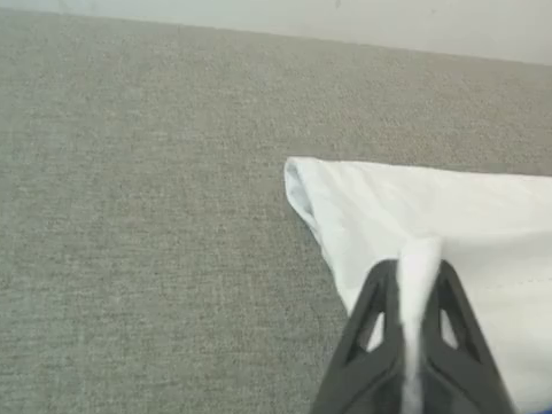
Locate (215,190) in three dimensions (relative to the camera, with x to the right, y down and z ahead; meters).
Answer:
(-0.027, -0.008, 0.278)

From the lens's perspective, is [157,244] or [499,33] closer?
[157,244]

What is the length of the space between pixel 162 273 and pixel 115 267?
0.017 metres

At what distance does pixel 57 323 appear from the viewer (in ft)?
0.727

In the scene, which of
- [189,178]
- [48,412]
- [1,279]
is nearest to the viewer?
[48,412]

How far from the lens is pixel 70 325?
0.222 m

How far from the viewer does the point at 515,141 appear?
1.123 feet

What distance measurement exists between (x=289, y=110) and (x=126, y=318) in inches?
6.55

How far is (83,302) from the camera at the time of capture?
228mm

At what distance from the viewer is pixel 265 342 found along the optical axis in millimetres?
218

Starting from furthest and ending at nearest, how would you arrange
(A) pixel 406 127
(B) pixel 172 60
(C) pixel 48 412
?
(B) pixel 172 60
(A) pixel 406 127
(C) pixel 48 412

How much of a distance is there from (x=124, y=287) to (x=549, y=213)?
7.68 inches

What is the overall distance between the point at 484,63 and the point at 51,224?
35.3 cm

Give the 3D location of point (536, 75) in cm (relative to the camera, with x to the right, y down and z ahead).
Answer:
(21.8, -11.4, 44.8)

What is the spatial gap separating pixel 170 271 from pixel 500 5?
52.7 centimetres

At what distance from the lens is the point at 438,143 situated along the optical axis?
329 mm

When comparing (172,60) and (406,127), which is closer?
(406,127)

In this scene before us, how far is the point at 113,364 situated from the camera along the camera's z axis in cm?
21.1

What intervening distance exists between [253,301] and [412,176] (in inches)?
3.82

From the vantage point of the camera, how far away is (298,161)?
0.900ft

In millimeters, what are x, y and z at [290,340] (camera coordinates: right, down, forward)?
(6, 50, 219)

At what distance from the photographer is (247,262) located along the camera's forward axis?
0.802 feet

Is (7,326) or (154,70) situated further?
(154,70)
